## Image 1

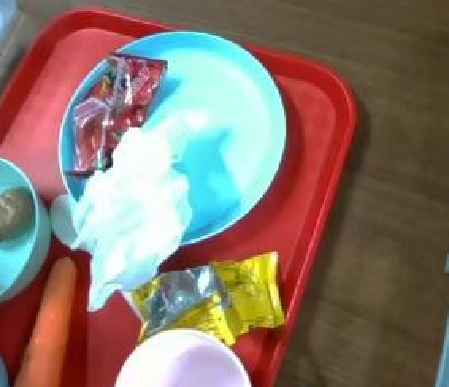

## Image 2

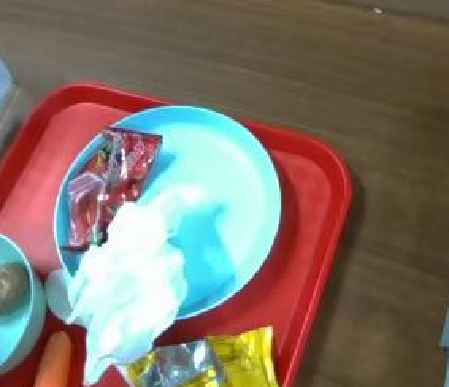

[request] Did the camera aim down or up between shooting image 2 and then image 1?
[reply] down
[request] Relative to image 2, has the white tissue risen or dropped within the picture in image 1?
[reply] risen
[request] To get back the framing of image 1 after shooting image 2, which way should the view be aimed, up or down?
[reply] down
